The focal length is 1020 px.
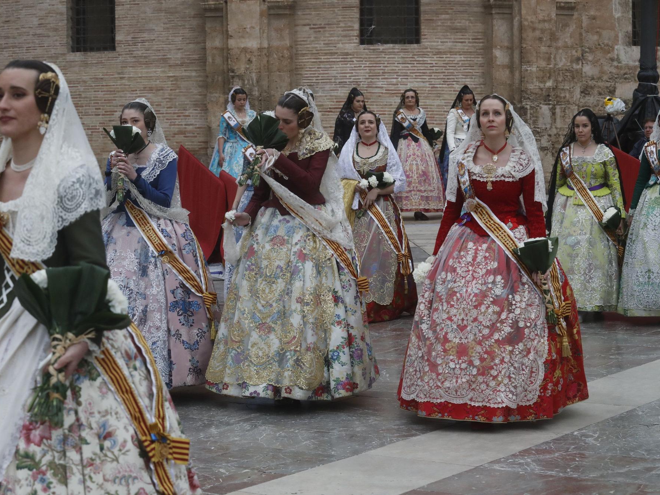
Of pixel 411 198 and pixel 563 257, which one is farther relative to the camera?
pixel 411 198

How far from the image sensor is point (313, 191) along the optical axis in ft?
21.0

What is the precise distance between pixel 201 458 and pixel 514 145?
2672 millimetres

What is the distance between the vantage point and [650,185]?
953 centimetres

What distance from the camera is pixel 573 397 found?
5.98m

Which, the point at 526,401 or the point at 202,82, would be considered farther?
the point at 202,82

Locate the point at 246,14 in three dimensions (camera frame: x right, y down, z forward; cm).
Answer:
(-155, -430, 1878)

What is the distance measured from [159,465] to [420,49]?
665 inches

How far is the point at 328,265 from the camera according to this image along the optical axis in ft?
20.8

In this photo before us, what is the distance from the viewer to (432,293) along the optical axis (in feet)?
19.7

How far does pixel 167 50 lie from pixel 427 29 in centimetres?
507

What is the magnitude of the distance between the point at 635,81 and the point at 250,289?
52.1ft

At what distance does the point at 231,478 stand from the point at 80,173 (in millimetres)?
2059

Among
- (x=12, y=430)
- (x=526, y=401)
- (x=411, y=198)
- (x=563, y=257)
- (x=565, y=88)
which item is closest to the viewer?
(x=12, y=430)

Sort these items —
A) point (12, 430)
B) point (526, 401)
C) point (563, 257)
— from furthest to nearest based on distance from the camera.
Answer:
point (563, 257)
point (526, 401)
point (12, 430)

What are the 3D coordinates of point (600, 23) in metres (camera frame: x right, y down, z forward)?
(5.35, -4.44, 20.19)

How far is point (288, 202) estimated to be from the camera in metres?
6.33

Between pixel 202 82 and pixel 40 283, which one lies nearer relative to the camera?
pixel 40 283

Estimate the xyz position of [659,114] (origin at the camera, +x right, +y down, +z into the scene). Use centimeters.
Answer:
(302, -121, 935)

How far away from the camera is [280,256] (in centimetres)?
633

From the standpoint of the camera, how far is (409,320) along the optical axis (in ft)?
32.3

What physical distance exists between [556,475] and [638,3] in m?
17.7

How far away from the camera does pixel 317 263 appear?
631 cm
